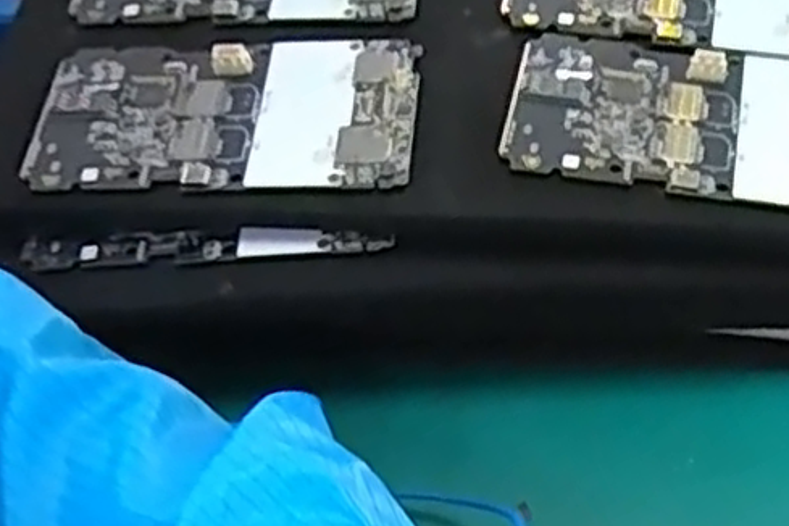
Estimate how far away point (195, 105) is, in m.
0.348
